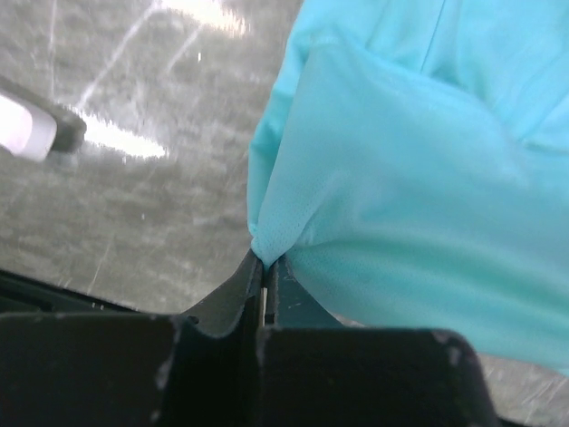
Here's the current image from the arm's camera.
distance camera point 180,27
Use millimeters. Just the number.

231

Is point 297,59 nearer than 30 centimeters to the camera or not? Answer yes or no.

Yes.

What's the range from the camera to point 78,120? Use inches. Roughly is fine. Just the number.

10

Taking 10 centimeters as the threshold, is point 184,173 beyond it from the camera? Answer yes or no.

Yes.

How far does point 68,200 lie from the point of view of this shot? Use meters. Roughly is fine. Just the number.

0.26

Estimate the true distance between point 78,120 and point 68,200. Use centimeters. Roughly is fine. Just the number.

6

